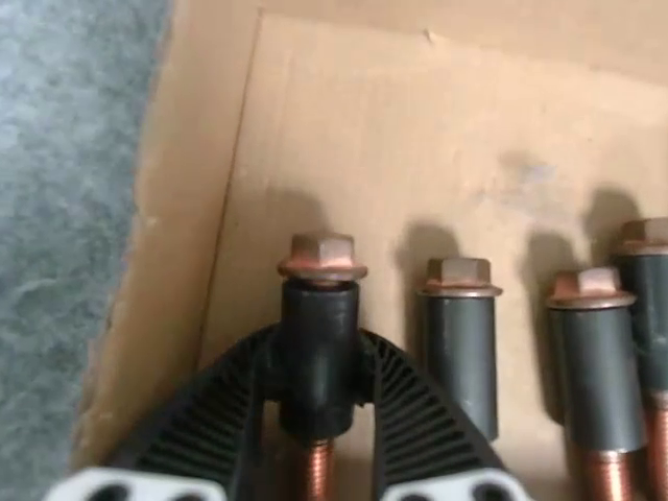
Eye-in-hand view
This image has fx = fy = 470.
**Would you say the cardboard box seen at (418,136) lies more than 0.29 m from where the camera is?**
Nope

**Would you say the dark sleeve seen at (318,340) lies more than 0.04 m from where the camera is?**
Yep

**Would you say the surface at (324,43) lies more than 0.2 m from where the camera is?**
Nope

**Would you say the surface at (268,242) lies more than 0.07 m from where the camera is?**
Yep

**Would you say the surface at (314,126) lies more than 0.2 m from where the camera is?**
Nope

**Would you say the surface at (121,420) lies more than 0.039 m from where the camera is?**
Yep

